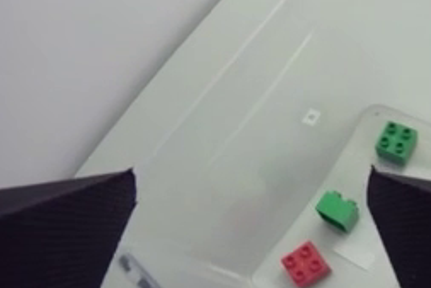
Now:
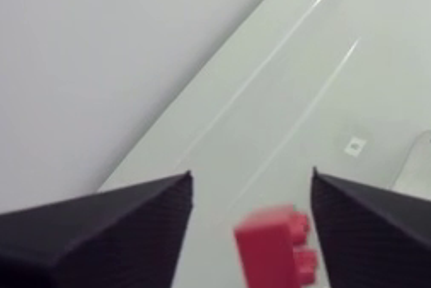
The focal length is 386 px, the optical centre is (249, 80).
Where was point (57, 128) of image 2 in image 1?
[52, 104]
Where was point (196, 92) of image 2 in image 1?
[174, 70]
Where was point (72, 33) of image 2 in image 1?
[65, 19]
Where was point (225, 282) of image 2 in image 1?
[205, 231]
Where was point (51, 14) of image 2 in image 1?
[47, 3]
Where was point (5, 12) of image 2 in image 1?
[7, 2]
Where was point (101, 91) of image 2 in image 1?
[90, 69]
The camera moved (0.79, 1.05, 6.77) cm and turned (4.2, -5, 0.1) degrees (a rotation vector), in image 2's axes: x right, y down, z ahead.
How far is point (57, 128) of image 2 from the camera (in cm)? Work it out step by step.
Same point in image 1: (52, 104)
Lens distortion: too large to triangulate
Depth ≈ 42.1 cm
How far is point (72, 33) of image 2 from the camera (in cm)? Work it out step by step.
Same point in image 1: (65, 19)
Lens distortion: too large to triangulate
Depth ≈ 41.4 cm
